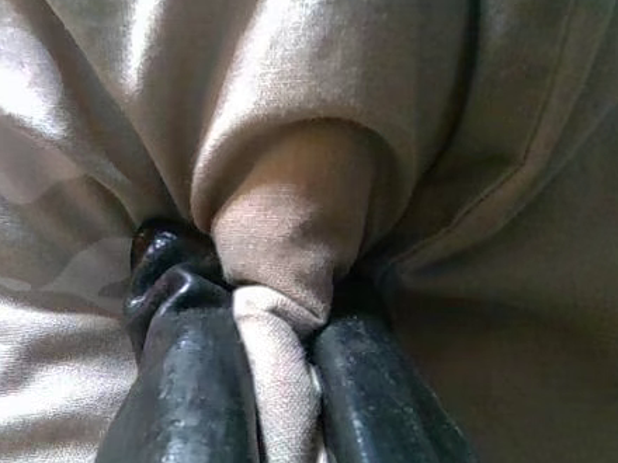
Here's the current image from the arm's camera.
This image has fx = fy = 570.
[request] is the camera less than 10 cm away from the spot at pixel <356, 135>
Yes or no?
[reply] Yes
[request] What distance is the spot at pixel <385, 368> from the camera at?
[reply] 6.7 cm
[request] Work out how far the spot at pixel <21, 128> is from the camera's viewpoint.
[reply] 7.9 cm
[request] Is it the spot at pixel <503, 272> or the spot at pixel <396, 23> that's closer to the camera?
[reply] The spot at pixel <396, 23>
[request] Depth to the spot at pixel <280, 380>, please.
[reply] 6.5 cm
